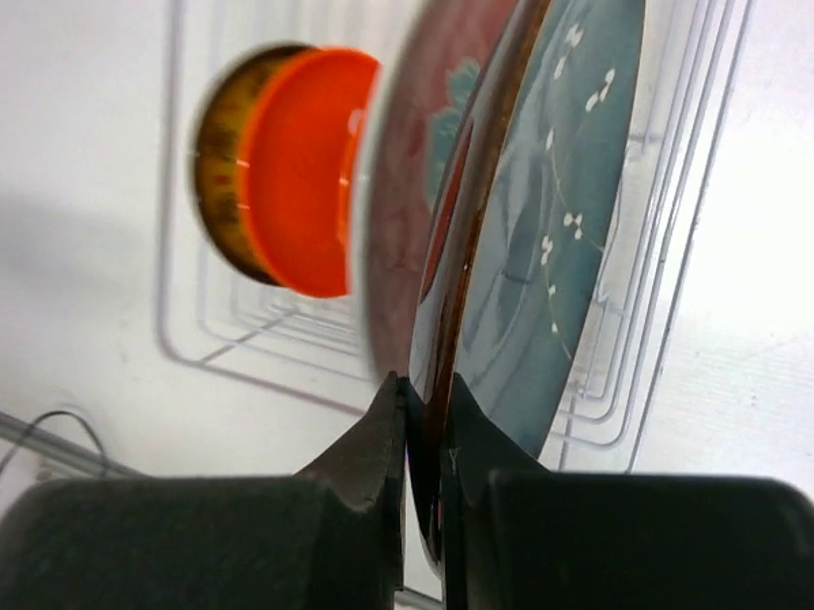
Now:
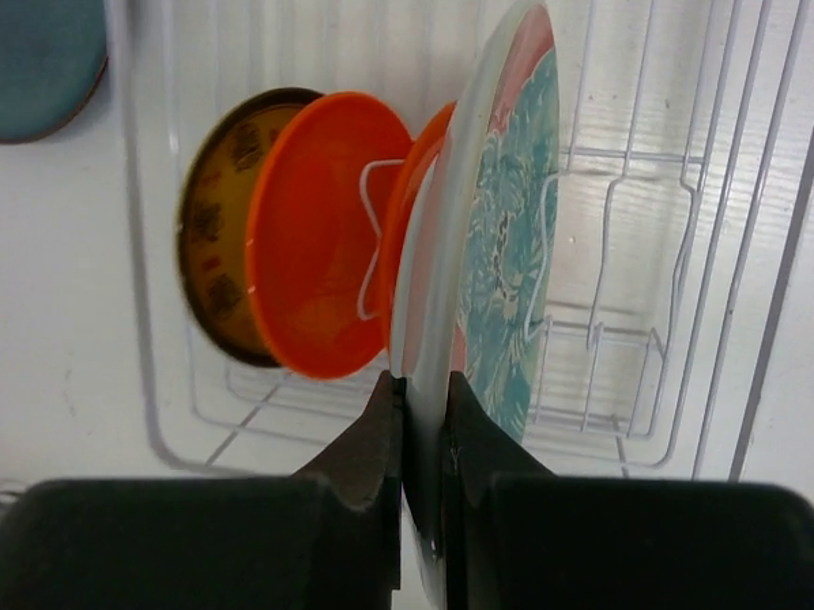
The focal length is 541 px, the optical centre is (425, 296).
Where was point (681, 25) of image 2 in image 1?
[669, 27]
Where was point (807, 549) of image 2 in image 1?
on the gripper
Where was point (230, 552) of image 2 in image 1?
on the gripper
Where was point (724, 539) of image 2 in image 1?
on the gripper
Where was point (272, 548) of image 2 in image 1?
on the gripper
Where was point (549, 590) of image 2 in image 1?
on the gripper
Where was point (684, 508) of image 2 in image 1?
on the gripper
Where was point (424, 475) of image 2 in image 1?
on the gripper
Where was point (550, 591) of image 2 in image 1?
on the gripper
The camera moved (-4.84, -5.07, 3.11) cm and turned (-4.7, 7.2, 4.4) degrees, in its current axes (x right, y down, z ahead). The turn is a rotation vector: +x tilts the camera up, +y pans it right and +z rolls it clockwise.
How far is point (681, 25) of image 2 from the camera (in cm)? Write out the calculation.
Same point in image 1: (669, 27)
Lens distortion: small
Without the rotation = (669, 27) rotated by (4.7, -7.2, -4.4) degrees = (578, -33)
Parallax in x = 578 − 681 = -103 px
Pixels from centre = 578 − 425 = 153 px
Depth = (focal length × move right − pixels from centre × move ahead) / parallax = (541 × (-4.84) − 153 × 3.11) / (-103) = (-2618.44 − 475.83) / (-103) = -3094.27 / (-103) = 30.0 cm
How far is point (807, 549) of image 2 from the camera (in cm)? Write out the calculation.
Same point in image 1: it moves with the camera, so can't triangulate
Estimated depth ≈ 3.2 cm
